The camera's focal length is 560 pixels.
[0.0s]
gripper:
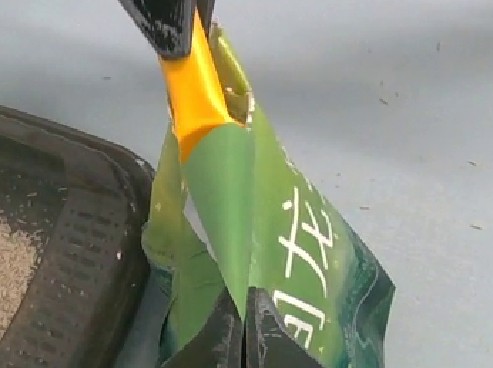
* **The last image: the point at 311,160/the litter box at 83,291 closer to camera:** the litter box at 83,291
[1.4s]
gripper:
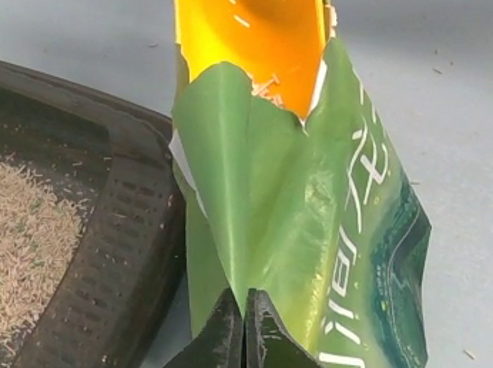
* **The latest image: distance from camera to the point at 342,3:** 49.5 cm
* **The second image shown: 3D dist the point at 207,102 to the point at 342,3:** 37.3 cm
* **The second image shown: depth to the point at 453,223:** 40.3 cm
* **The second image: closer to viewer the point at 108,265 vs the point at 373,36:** the point at 108,265
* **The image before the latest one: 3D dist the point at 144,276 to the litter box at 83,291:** 4.1 cm
